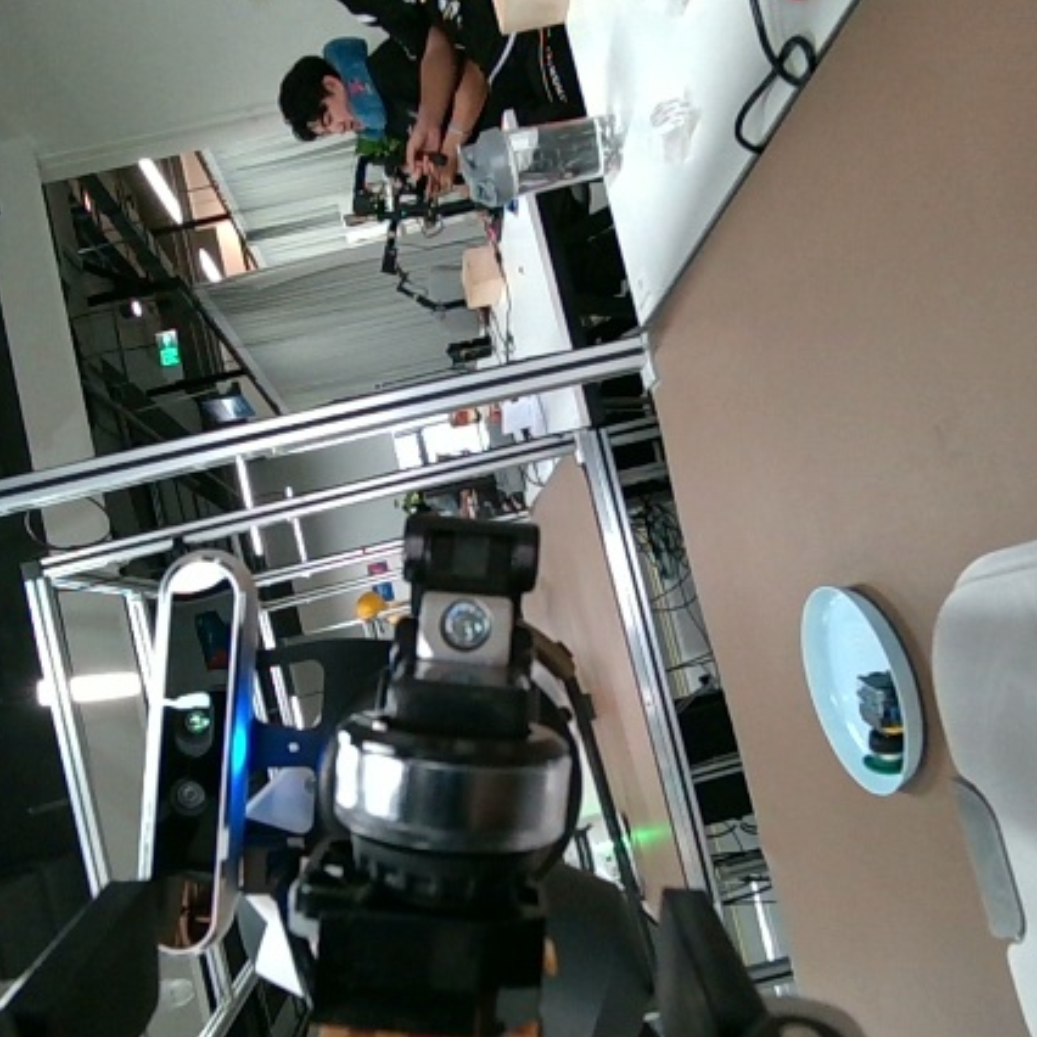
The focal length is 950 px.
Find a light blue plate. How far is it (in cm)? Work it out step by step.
Pixel: (850, 641)
Edges: (830, 587), (897, 790)
Size in the image = sqrt((897 - 830)^2 + (790 - 587)^2) = 214 px
Real size: about 17.6 cm
Depth = focal length * real size / size in the image = 950 * 17.6 / 214 = 78.1 cm
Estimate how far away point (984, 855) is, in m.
0.379
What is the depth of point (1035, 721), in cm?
32.4
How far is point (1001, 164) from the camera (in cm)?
50.5
